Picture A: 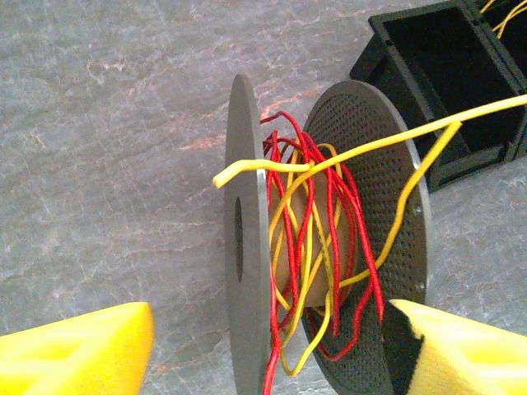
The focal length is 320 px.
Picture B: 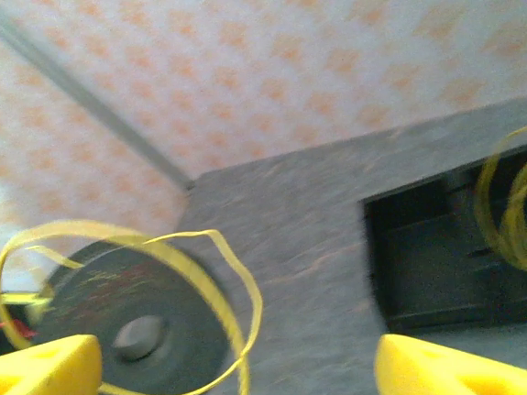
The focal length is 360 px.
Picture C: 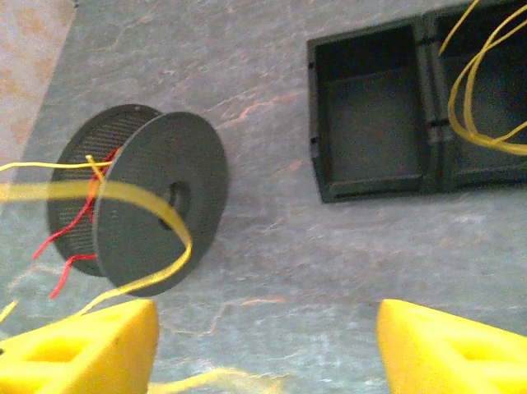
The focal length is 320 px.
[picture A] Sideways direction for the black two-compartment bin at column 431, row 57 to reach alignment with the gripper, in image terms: left.
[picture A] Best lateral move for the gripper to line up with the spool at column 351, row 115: right.
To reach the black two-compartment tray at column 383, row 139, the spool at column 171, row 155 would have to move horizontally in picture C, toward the right.
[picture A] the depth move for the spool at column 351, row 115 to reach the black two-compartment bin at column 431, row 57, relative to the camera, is farther
